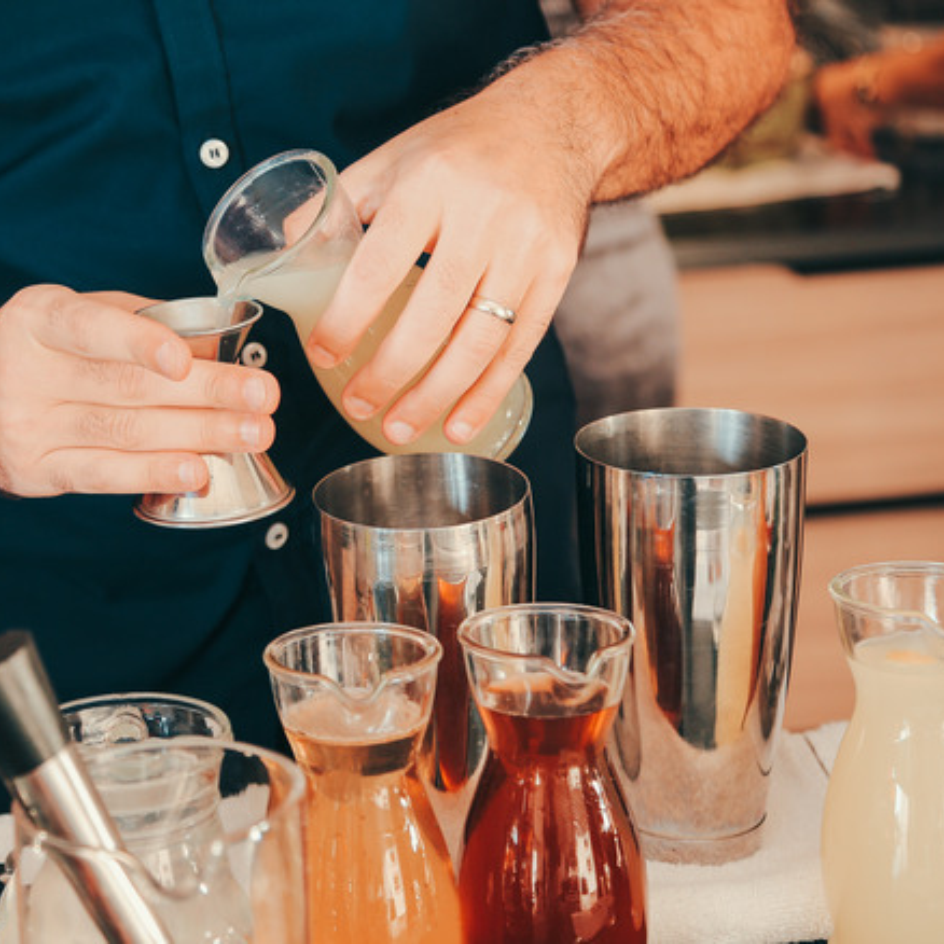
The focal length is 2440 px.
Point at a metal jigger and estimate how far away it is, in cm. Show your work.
Pixel: (227, 470)
Endpoints: (207, 298), (223, 526)
Apparent size = sqrt((223 - 207)^2 + (526 - 298)^2) = 229 px
Real size ≈ 9.7 cm
Distance from the camera = focal length * real size / apparent size = 2440 * 9.7 / 229 = 103.4 cm
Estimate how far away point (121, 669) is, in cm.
139.3
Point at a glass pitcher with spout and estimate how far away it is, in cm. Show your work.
Pixel: (302, 276)
Endpoints: (233, 186), (488, 457)
Apparent size = sqrt((488 - 233)^2 + (457 - 186)^2) = 372 px
Real size ≈ 16.0 cm
Distance from the camera = focal length * real size / apparent size = 2440 * 16.0 / 372 = 104.9 cm
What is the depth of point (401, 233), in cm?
104.2
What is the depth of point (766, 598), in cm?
99.6
